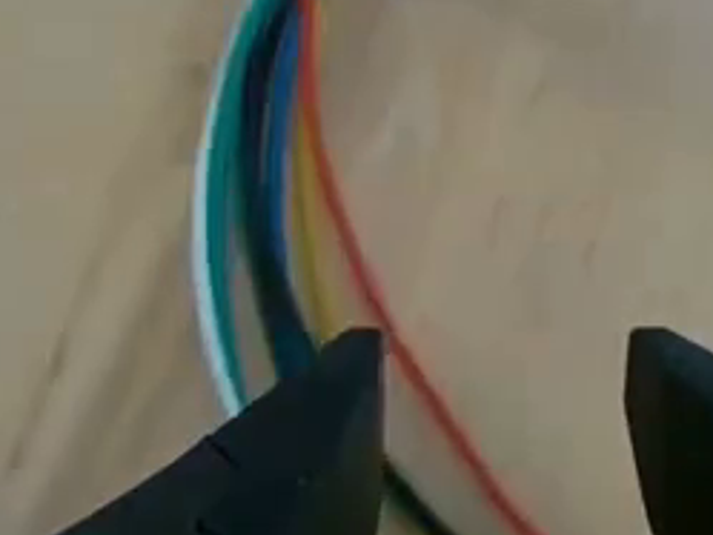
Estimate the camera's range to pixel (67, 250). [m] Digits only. 0.168
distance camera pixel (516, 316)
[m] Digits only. 0.161
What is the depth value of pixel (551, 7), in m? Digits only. 0.181
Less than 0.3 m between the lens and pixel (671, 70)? yes
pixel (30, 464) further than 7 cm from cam yes
